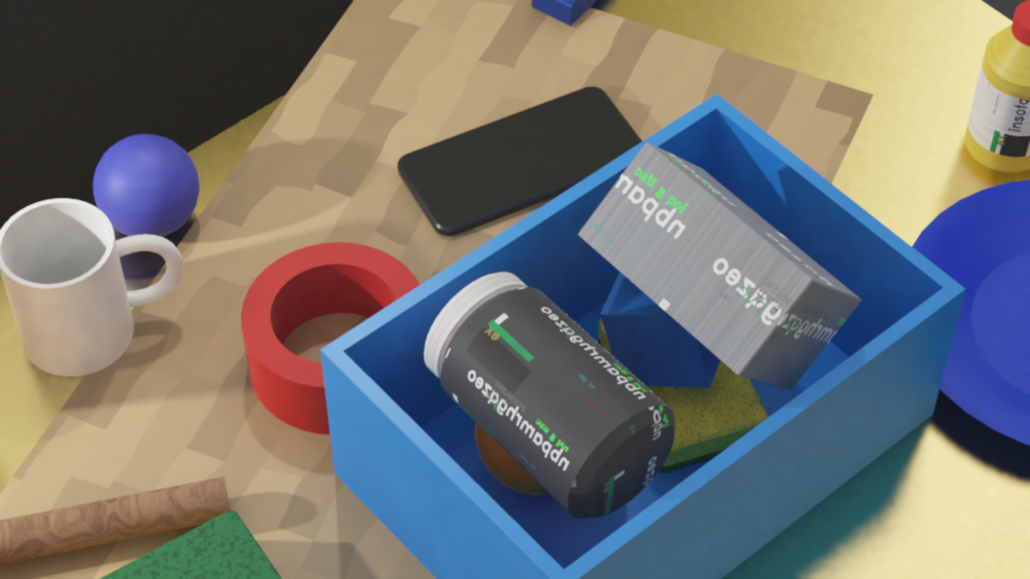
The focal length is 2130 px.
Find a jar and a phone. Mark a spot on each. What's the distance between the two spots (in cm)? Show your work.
Jar: pixel (550, 395), depth ≈ 110.6 cm
Phone: pixel (516, 160), depth ≈ 140.1 cm
Offset across the image ≈ 14.1 cm
Depth offset = 140.1 - 110.6 = 29.5 cm
Straight-line distance = sqrt(offset across the image^2 + depth offset^2) = sqrt(14.1^2 + 29.5^2) = 32.7 cm
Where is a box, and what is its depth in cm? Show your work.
Pixel: (718, 268)
Edge pixels: (614, 185), (819, 353)
Size in pixels = sqrt((819 - 614)^2 + (353 - 185)^2) = 265 px
Actual size ≈ 14.8 cm
Distance = focal length * actual size / size in pixels = 2130 * 14.8 / 265 = 119.0 cm
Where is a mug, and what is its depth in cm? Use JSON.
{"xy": [84, 305], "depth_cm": 125.3}
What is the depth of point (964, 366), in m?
1.291
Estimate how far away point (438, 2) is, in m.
1.508
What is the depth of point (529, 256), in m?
1.235
